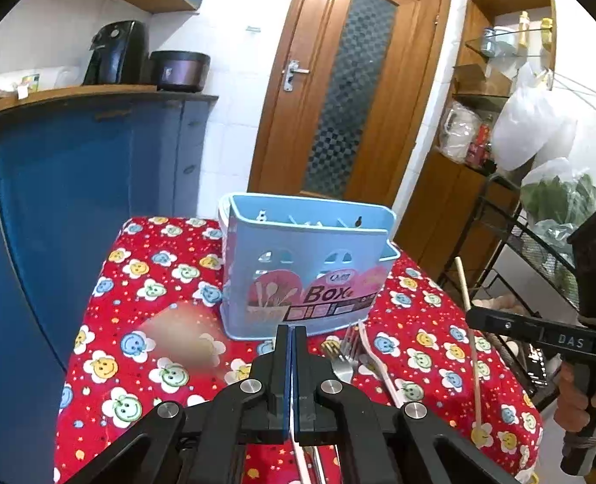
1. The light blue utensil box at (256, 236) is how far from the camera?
21.3cm or so.
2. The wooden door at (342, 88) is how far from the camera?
126.4cm or so.
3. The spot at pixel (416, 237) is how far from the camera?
129.2cm or so.
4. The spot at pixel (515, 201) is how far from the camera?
68.2cm or so.
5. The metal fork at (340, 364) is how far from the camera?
25.6cm or so.
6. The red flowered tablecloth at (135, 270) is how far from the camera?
31.9cm or so.
